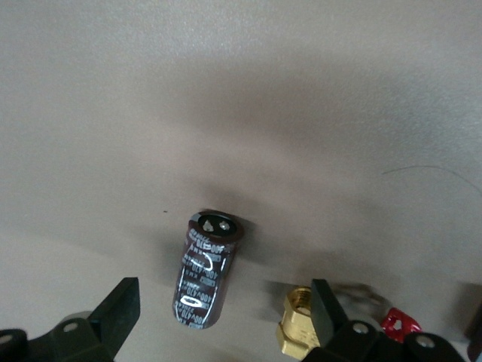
Q1. Of the two ends of the x-interval covering the dark electrolytic capacitor and the brass valve, which, left or right, is set by the brass valve?
A1. Right

Q2. If the brass valve is struck on the side facing away from the dark electrolytic capacitor, which way does it get knocked from the camera's view, right or left?
A2. Left

